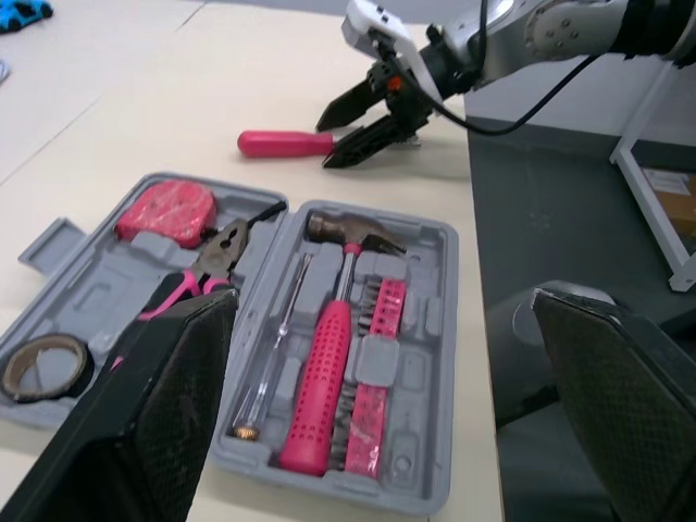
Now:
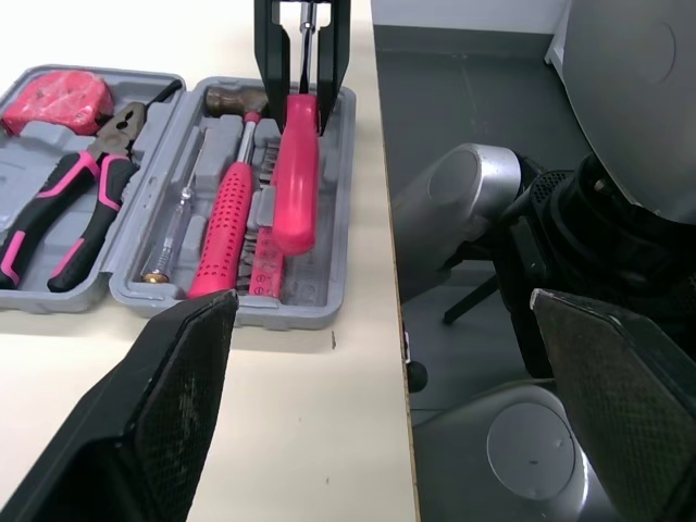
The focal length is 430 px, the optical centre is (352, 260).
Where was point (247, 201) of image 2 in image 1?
[345, 349]
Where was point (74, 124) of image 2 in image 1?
[181, 238]
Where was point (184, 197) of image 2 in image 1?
[281, 334]
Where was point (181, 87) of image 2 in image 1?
[285, 208]
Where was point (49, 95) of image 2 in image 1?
[162, 205]
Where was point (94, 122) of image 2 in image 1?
[199, 236]
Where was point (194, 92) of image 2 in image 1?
[297, 215]
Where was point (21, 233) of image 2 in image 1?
[121, 359]
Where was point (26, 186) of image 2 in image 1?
[130, 302]
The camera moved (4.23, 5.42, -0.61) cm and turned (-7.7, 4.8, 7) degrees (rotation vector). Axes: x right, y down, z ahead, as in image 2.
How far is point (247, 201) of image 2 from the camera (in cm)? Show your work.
Match in image 1: (345, 349)
Lens distortion: small
With the camera's turn undone = (345, 349) rotated by (7.7, -4.8, -7) degrees = (317, 293)
Parallax in y = 293 - 201 = 92 px
Pixels from centre = 293 - 260 = 33 px
Depth = (focal length * move down - pixels from centre * move ahead) / parallax = (430 * 5.42 - 33 * (-0.61)) / 92 = (2330.6 - (-20.13)) / 92 = 2350.73 / 92 = 25.6 cm
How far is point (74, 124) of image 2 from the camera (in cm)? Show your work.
Match in image 1: (181, 238)
Lens distortion: small
With the camera's turn undone = (181, 238) rotated by (7.7, -4.8, -7) degrees = (130, 202)
Parallax in y = 202 - 124 = 78 px
Pixels from centre = 202 - 260 = -58 px
Depth = (focal length * move down - pixels from centre * move ahead) / parallax = (430 * 5.42 - (-58) * (-0.61)) / 78 = (2330.6 - 35.38) / 78 = 2295.22 / 78 = 29.4 cm
